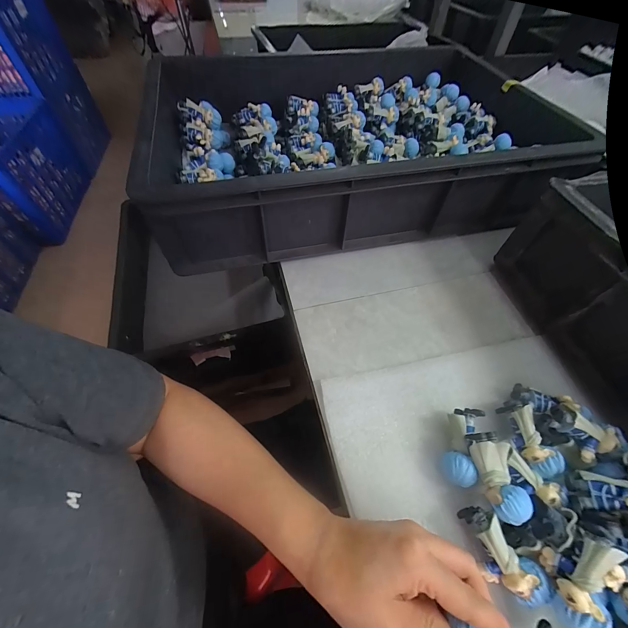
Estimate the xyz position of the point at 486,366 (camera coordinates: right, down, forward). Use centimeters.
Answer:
(18.8, 5.7, 31.3)

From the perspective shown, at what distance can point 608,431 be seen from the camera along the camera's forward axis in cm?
24.0

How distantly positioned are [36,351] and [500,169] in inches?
18.83

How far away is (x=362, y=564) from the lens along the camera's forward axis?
6.86 inches

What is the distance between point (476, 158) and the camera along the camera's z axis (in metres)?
0.333

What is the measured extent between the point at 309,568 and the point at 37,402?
19.5cm

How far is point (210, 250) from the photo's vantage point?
13.85 inches

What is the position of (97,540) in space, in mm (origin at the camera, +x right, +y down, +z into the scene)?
(-131, 137, 174)

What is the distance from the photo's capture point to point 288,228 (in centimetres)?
34.7

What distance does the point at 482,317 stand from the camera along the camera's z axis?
0.353 m

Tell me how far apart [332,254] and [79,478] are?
0.336 metres

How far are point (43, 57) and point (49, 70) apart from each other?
0.060m

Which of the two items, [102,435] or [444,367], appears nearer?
[102,435]

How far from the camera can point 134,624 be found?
0.192 m

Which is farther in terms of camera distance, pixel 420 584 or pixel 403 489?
pixel 403 489

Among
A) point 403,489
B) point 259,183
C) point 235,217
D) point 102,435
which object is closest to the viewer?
point 102,435

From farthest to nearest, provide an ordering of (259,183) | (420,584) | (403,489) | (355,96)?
(355,96)
(259,183)
(403,489)
(420,584)

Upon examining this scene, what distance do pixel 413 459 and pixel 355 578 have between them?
111mm

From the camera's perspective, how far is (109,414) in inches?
8.33

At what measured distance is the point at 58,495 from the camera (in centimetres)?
16.2

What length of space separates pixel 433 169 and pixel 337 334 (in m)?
0.216

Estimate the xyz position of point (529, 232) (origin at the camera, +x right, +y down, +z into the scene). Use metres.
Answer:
(0.261, -0.098, 0.348)

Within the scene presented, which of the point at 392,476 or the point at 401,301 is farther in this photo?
the point at 401,301
